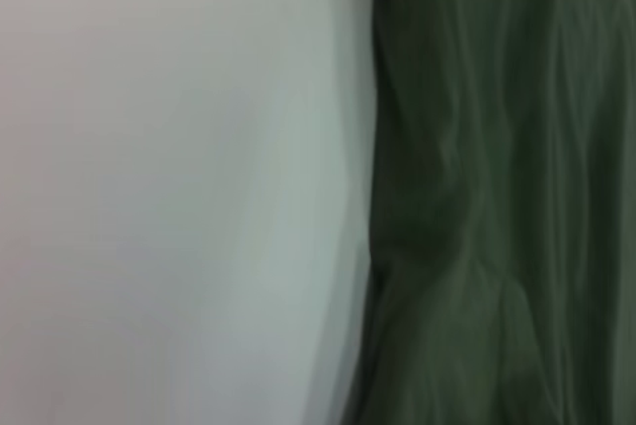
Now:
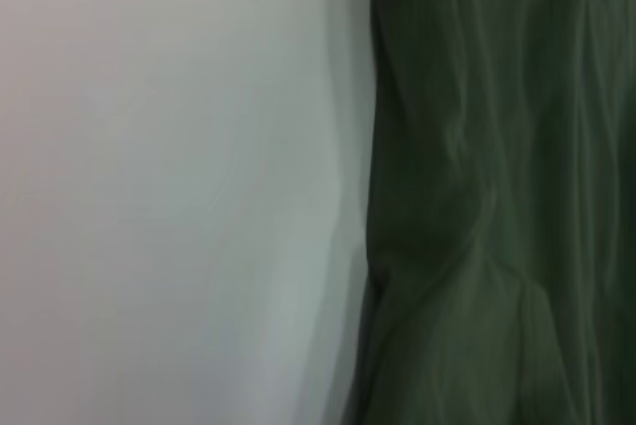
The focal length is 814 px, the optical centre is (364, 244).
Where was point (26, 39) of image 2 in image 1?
[96, 53]
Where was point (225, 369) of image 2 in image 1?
[252, 344]
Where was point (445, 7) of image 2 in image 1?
[439, 29]
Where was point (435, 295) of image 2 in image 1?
[430, 286]
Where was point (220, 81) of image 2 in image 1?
[248, 91]
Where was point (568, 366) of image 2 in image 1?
[544, 359]
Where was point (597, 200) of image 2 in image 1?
[570, 208]
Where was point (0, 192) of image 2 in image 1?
[77, 183]
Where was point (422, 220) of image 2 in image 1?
[418, 219]
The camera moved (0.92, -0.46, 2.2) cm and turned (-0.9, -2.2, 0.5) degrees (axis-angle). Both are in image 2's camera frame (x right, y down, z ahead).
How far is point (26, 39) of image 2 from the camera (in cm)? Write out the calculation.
Match in image 1: (96, 53)
Lens distortion: small
Corrected for the turn = (96, 53) rotated by (0.9, 2.2, -0.5) degrees = (128, 44)
Shift in x = 128 - 26 = 102 px
Pixels from centre = 128 - 364 = -236 px
Depth = (focal length * move right - pixels from centre * move ahead) / shift = (814 * 0.92 - (-236) * 2.2) / 102 = (748.88 - (-519.2)) / 102 = 1268.08 / 102 = 12.4 cm
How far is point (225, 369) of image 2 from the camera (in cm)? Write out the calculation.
Match in image 1: (252, 344)
Lens distortion: small
Corrected for the turn = (252, 344) rotated by (0.9, 2.2, -0.5) degrees = (285, 331)
Shift in x = 285 - 225 = 60 px
Pixels from centre = 285 - 364 = -79 px
Depth = (focal length * move right - pixels from centre * move ahead) / shift = (814 * 0.92 - (-79) * 2.2) / 60 = (748.88 - (-173.8)) / 60 = 922.68 / 60 = 15.4 cm
